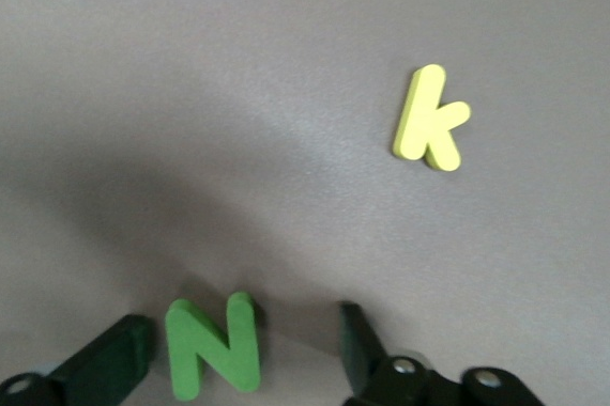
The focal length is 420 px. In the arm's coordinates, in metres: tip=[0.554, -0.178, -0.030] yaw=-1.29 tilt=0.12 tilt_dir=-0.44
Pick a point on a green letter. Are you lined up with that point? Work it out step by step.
Green letter: at (197, 341)
Going straight down, the gripper lands at: (242, 316)
Gap right in the picture ≈ -0.015 m
Gap up in the picture ≈ 0.002 m
Picture right, in the arm's axes = (cos(yaw), sin(yaw)) = (cos(-1.29), sin(-1.29)) = (0.277, -0.961)
Picture up, in the arm's axes = (-sin(yaw), cos(yaw)) = (0.961, 0.277)
Move = gap right × picture right + gap up × picture up = -0.015 × (0.277, -0.961) + 0.002 × (0.961, 0.277) = (-0.002, 0.015) m
Target = tip + move = (0.554, -0.178) + (-0.002, 0.015) = (0.552, -0.163) m
Length of the move = √((-0.002)² + 0.015²) = 0.015 m
Lined up (within 0.02 m)? 0.015 < 0.02, so yes
